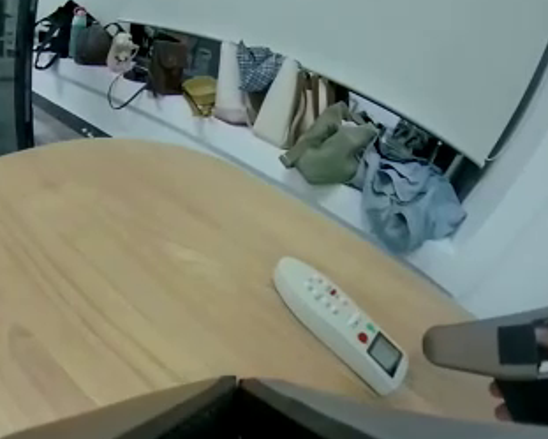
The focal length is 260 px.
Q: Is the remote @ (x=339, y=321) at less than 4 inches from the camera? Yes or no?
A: no
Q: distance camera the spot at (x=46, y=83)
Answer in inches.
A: 48.4
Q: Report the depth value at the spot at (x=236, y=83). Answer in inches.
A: 30.6
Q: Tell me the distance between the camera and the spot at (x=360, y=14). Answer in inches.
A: 29.5
